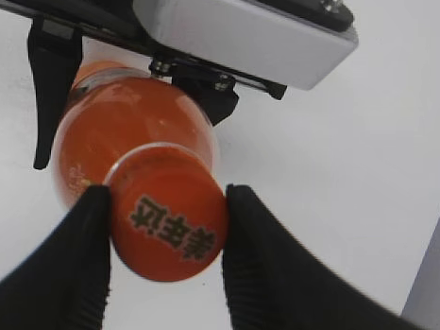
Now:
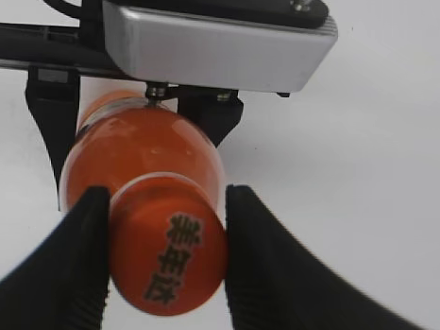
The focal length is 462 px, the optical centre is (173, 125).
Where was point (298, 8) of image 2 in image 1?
[328, 8]
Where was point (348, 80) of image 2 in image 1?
[335, 97]
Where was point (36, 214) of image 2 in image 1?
[4, 169]
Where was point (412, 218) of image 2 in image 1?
[366, 240]
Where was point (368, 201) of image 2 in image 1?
[329, 217]
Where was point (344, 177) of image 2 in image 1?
[312, 189]
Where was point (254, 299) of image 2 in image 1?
on the gripper
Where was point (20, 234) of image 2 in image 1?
out of view
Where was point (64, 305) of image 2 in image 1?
on the gripper
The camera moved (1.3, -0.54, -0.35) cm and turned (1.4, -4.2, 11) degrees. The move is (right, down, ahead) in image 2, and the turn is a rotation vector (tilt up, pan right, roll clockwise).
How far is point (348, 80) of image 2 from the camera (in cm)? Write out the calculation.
In image 1: (335, 97)
Lens distortion: small
With the camera's turn undone = (335, 97) rotated by (-1.4, 4.2, -11) degrees = (366, 73)
Disparity in x = 366 - 348 = 18 px
Pixels from centre = 366 - 173 = 193 px
Depth = (focal length * move right - pixels from centre * move ahead) / disparity = (462 * 1.3 - 193 * (-0.35)) / 18 = (600.6 - (-67.55)) / 18 = 668.15 / 18 = 37.1 cm
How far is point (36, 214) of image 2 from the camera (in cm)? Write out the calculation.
In image 1: (4, 169)
Lens distortion: small
With the camera's turn undone = (4, 169) rotated by (-1.4, 4.2, -11) degrees = (53, 207)
Disparity in x = 53 - 36 = 17 px
Pixels from centre = 53 - 173 = -120 px
Depth = (focal length * move right - pixels from centre * move ahead) / disparity = (462 * 1.3 - (-120) * (-0.35)) / 17 = (600.6 - 42) / 17 = 558.6 / 17 = 32.9 cm
